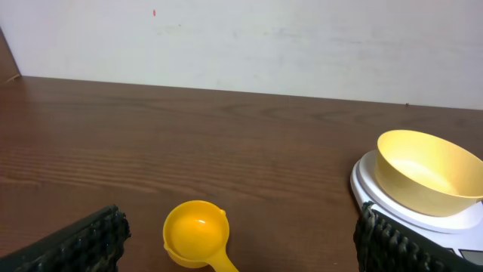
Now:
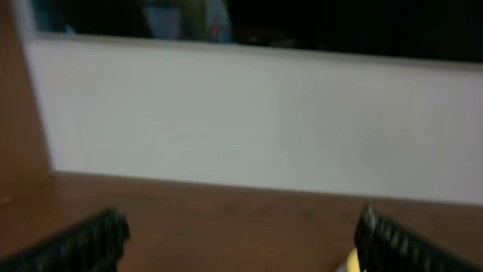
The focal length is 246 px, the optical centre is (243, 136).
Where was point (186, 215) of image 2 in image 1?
[177, 120]
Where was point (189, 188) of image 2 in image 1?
[180, 96]
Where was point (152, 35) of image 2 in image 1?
out of view
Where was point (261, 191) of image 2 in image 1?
[264, 100]
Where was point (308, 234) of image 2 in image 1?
[320, 138]
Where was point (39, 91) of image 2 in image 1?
out of view
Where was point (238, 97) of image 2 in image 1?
out of view
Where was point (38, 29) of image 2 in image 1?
out of view
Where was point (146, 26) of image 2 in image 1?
out of view
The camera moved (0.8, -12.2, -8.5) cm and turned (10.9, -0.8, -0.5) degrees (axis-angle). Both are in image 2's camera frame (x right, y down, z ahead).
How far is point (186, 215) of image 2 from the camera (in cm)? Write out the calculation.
Same point in image 1: (177, 120)
Lens distortion: small
With the camera's turn undone = (177, 120) rotated by (-10.9, 0.8, 0.5) degrees = (180, 166)
Shift in y = 166 - 215 = -49 px
Pixels from centre = 166 - 136 = 30 px
Depth = (focal length * move down - pixels from centre * move ahead) / shift = (246 * (-12.2) - 30 * (-8.5)) / (-49) = (-3001.2 - (-255)) / (-49) = -2746.2 / (-49) = 56.0 cm
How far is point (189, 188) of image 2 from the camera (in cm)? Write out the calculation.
Same point in image 1: (180, 96)
Lens distortion: small
With the camera's turn undone = (180, 96) rotated by (-10.9, 0.8, 0.5) degrees = (185, 143)
Shift in y = 143 - 188 = -45 px
Pixels from centre = 143 - 136 = 7 px
Depth = (focal length * move down - pixels from centre * move ahead) / shift = (246 * (-12.2) - 7 * (-8.5)) / (-45) = (-3001.2 - (-59.5)) / (-45) = -2941.7 / (-45) = 65.4 cm
